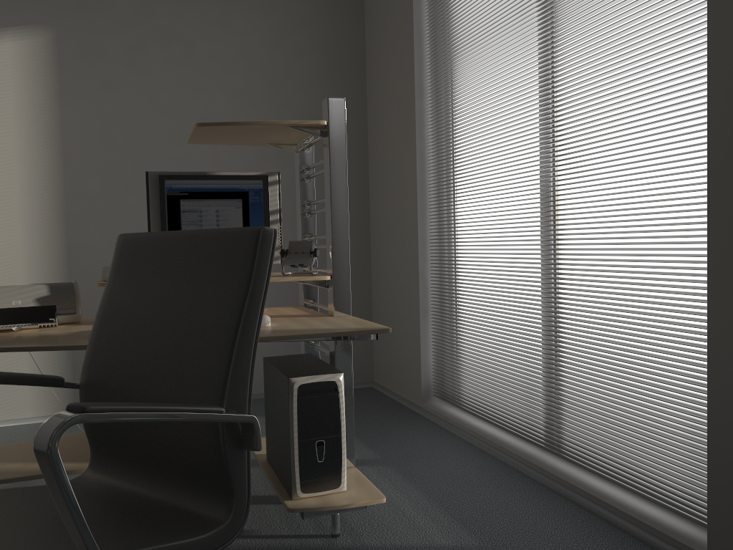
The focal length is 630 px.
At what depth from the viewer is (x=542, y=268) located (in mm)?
2691

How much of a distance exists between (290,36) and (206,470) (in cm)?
360

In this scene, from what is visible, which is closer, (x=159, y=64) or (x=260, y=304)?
(x=260, y=304)

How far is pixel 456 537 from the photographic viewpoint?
2.16 metres

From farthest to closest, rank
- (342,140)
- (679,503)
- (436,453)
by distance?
(436,453) > (342,140) > (679,503)

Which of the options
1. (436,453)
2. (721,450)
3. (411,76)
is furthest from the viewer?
(411,76)

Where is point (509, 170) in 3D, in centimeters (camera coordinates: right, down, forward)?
(70, -52, 312)

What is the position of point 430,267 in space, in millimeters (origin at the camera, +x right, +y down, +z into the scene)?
(375, -44, 3717)

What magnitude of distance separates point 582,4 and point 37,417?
3618 mm

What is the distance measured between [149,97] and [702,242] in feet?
10.7

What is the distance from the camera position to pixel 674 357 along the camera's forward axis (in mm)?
2075

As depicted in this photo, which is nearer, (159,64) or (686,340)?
(686,340)

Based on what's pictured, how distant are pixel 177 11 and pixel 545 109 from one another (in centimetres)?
254

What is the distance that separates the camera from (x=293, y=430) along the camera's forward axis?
2.15m

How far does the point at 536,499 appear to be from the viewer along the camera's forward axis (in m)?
2.46

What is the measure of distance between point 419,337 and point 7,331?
86.8 inches

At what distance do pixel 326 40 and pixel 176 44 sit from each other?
0.99m

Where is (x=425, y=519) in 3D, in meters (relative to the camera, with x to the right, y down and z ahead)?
(0.21, 0.89, 2.31)

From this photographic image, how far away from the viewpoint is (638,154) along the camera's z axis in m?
2.32

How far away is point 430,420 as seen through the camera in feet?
11.8

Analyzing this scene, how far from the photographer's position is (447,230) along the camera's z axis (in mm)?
3514

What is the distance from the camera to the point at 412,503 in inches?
96.5

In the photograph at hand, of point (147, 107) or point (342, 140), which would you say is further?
point (147, 107)
